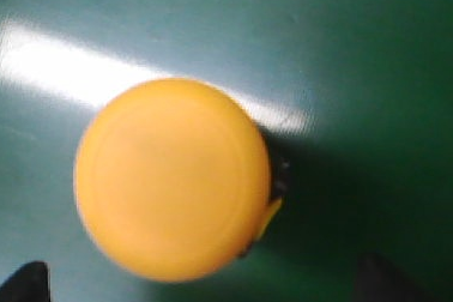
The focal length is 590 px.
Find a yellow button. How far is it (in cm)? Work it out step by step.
Pixel: (173, 168)
Opposite edges: (128, 91), (217, 268)
Size in the image = √((217 - 128)² + (268 - 91)²) = 198 px
Physical size ≈ 3.6 cm
Distance = focal length × physical size / size in the image = 590 × 3.6 / 198 = 10.7 cm
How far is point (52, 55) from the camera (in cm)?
19.5
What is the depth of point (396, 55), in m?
0.18
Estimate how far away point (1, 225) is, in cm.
19.5
